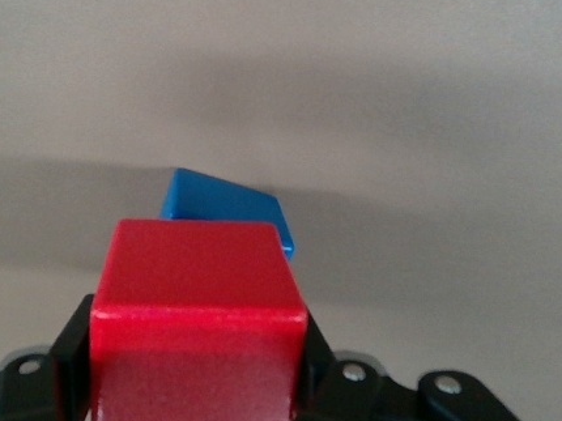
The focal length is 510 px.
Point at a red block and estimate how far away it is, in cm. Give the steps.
Pixel: (199, 317)
Edge pixels: (92, 335), (303, 335)
Span in the image = 303 - 92 = 211 px
Real span ~ 4.8 cm
Distance from the camera = focal length * real span / span in the image = 510 * 4.8 / 211 = 11.6 cm
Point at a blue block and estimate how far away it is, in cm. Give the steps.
Pixel: (196, 196)
Edge pixels: (167, 190), (288, 229)
Span in the image = sqrt((288 - 167)**2 + (229 - 190)**2) = 127 px
Real span ~ 5.2 cm
Distance from the camera = focal length * real span / span in the image = 510 * 5.2 / 127 = 20.9 cm
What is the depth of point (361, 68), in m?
0.217
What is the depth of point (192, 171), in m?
0.226
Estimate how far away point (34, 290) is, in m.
0.240
